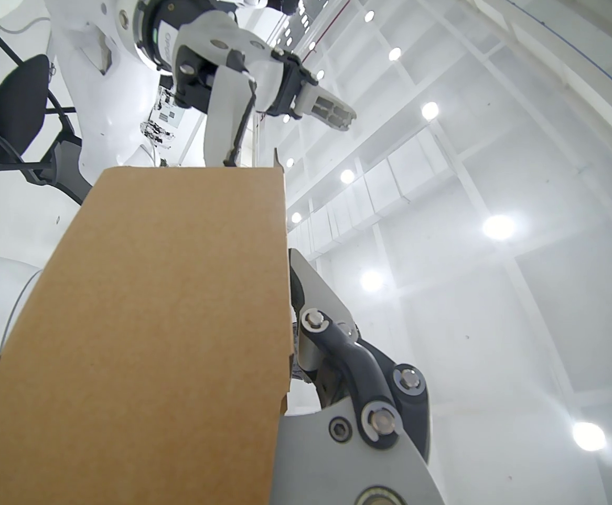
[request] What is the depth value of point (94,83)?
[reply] Its depth is about 21.4 cm.
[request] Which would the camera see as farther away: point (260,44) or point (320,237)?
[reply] Point (320,237) is more distant.
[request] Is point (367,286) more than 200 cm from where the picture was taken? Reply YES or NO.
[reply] YES.
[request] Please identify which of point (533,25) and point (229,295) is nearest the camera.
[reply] Point (229,295), by the look of it.
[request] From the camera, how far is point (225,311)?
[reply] Estimated at 6.7 cm.
